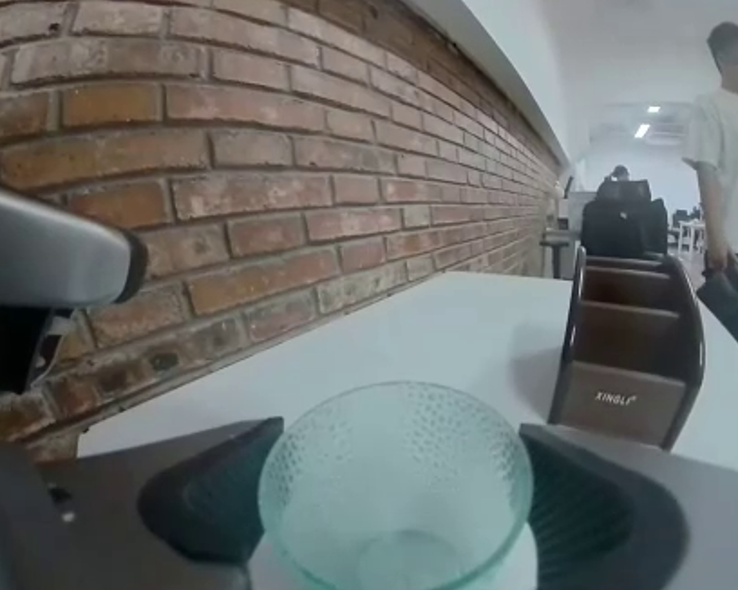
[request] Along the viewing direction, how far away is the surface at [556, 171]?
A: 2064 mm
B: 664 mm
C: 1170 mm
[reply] A
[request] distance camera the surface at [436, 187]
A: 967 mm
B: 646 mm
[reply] B
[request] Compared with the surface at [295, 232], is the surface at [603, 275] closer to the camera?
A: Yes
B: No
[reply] A
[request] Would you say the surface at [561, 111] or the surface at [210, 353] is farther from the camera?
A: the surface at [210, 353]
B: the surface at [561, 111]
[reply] B
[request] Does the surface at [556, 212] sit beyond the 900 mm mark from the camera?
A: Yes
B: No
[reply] A
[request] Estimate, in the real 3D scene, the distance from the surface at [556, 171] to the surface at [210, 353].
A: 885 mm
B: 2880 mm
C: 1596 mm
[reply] B
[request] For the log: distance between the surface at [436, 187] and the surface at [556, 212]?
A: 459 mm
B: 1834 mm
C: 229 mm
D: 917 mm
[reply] B
